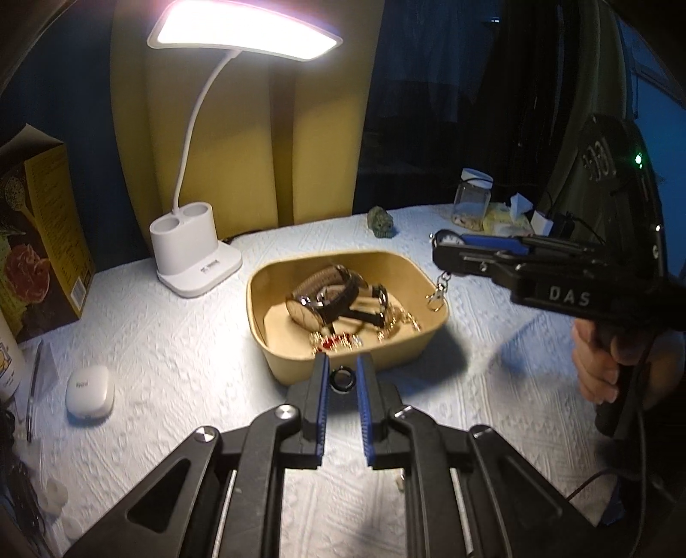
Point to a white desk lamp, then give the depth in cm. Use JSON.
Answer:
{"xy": [195, 258], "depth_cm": 29.9}

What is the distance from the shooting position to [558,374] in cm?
22.2

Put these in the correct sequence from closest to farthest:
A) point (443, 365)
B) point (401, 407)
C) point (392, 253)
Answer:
point (401, 407) < point (443, 365) < point (392, 253)

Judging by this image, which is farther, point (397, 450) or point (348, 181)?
point (348, 181)

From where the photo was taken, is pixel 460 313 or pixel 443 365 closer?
pixel 443 365

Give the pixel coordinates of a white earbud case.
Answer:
(89, 393)

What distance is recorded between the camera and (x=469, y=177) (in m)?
0.421

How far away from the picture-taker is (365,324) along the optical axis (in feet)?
0.862

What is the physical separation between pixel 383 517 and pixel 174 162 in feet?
1.382

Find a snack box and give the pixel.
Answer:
(39,241)

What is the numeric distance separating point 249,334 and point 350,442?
0.453ft

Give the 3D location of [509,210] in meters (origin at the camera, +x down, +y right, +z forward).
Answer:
(-0.158, 0.331, 0.415)

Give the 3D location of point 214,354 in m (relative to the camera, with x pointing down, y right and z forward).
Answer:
(0.057, -0.116, 0.221)

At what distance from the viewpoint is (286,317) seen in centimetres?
25.8

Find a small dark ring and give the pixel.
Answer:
[342, 379]

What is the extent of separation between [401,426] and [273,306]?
0.212 metres

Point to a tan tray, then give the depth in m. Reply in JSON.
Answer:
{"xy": [426, 283], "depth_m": 0.247}

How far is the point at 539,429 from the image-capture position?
0.574 feet

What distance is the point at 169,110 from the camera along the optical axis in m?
0.209

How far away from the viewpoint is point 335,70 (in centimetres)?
25.8

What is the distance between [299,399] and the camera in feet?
0.293

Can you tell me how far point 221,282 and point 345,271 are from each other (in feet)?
0.518
